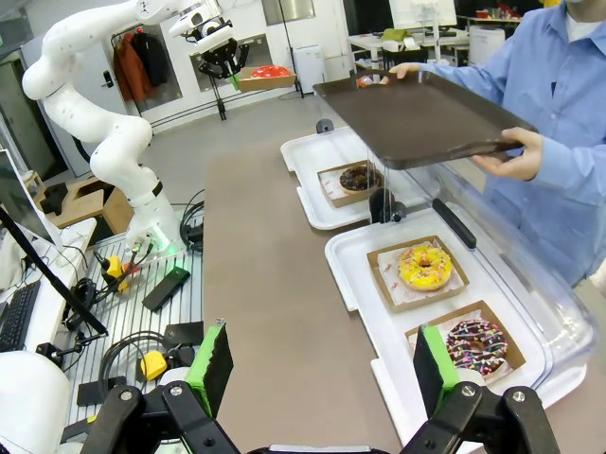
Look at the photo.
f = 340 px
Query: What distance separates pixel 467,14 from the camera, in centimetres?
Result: Looks like 361.0 centimetres.
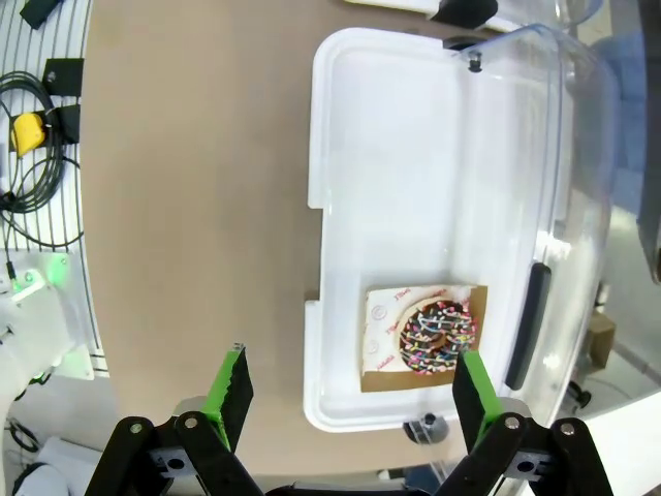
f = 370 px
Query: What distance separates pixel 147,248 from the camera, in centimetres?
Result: Looks like 37.5 centimetres.
